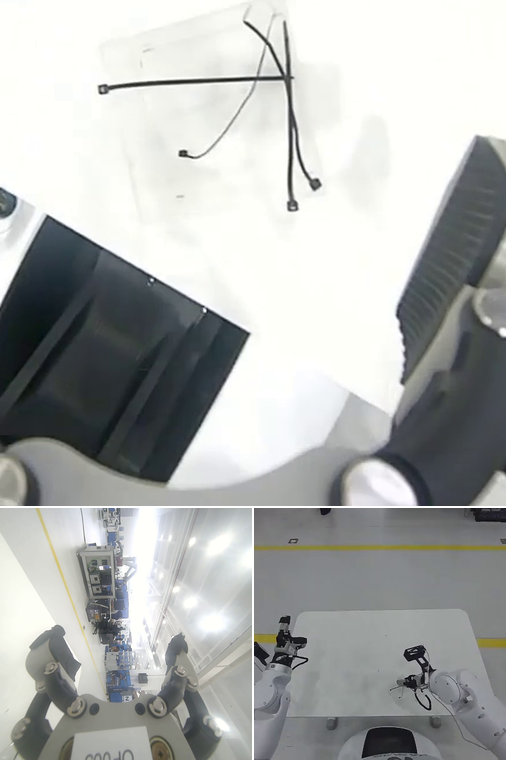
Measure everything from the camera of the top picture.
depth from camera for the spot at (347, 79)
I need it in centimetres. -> About 25.5 cm.
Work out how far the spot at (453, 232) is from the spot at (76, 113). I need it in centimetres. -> About 24.1 cm.
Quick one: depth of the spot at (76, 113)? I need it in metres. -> Estimated at 0.282 m.
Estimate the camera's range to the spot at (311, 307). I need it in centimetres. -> It's about 29.8 cm away.
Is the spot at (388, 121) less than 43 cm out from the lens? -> yes
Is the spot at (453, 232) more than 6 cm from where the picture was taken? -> yes
